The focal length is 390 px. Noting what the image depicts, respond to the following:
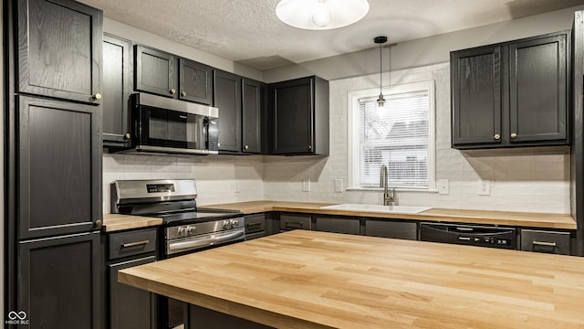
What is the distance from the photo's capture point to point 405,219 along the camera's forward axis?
3.03m

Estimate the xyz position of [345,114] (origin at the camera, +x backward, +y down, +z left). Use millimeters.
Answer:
(-4129, -526, -564)

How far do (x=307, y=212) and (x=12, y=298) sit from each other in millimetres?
2202

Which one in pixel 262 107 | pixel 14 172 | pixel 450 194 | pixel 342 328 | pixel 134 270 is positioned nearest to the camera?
pixel 342 328

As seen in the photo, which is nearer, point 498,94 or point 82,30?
point 82,30

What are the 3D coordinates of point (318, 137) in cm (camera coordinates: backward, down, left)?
(-402, -28, -28)

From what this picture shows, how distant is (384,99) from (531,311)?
10.1ft

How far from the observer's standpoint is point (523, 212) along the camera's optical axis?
311cm

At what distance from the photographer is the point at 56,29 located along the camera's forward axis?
229 cm

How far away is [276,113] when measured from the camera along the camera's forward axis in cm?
417

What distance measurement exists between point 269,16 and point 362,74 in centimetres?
130

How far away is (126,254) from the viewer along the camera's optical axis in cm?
254

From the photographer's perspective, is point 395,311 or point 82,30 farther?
point 82,30

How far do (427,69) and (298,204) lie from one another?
1810 millimetres

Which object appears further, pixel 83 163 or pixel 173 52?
pixel 173 52

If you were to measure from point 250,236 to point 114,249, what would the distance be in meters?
1.29

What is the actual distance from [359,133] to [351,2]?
2.44 meters

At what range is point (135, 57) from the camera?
117 inches

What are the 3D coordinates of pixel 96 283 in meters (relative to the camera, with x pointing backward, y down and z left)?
(-2.40, 0.73, 1.20)

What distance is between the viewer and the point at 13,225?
6.84 feet

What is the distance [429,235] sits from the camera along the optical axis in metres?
2.91

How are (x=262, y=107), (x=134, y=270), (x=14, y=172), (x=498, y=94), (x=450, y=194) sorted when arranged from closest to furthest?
1. (x=134, y=270)
2. (x=14, y=172)
3. (x=498, y=94)
4. (x=450, y=194)
5. (x=262, y=107)

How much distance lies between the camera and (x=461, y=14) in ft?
10.1
